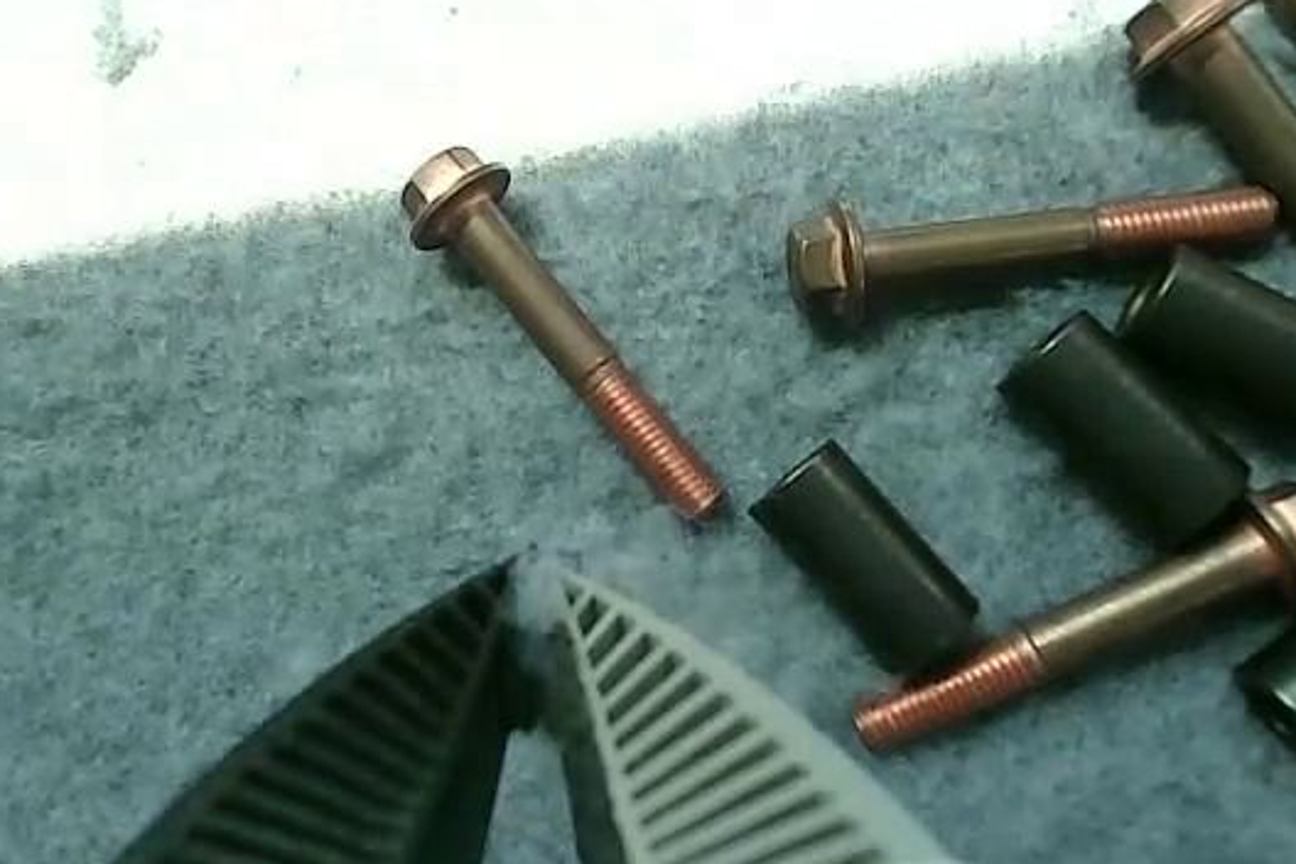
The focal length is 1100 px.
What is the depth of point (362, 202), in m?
0.20
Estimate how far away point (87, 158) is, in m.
0.21
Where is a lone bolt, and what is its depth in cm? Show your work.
Location: (565, 332)
Edge pixels: (422, 167), (711, 465)
Apparent size = √((711 - 422)² + (465 - 167)²) = 415 px
Real size ≈ 7.0 cm
Depth = focal length × real size / apparent size = 1100 × 7.0 / 415 = 18.6 cm
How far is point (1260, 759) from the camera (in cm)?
16.9
